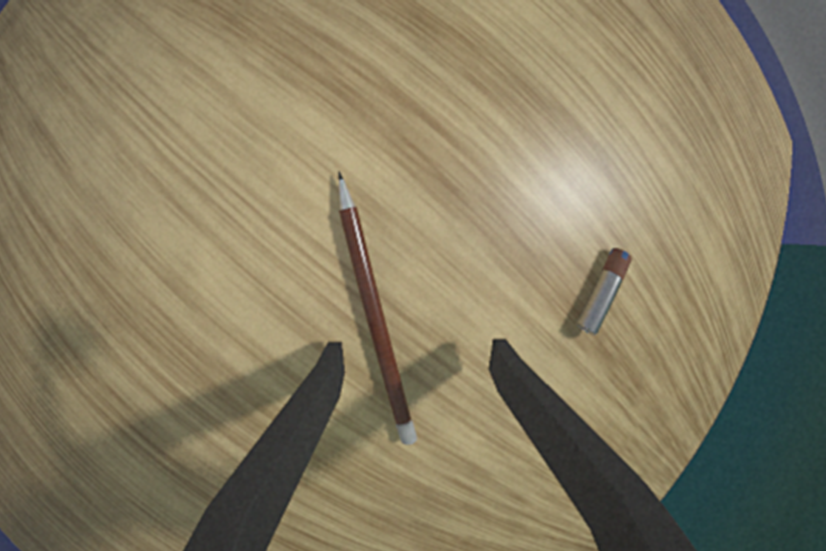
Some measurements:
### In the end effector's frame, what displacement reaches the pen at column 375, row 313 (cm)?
Left 1.9 centimeters, up 1.9 centimeters and forward 0.7 centimeters

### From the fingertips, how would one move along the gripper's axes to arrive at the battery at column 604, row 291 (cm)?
Right 10.3 centimeters, up 2.1 centimeters and forward 2.2 centimeters

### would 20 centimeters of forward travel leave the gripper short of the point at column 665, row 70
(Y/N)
N

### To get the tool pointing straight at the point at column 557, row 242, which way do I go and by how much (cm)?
Right 7.7 centimeters and up 4.4 centimeters

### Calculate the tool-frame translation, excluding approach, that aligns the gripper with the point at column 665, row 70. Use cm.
Right 20.7 centimeters and up 17.9 centimeters

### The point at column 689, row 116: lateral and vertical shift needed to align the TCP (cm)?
Right 22.9 centimeters and up 14.4 centimeters

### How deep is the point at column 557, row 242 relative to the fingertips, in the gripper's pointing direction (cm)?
~3.7 centimeters

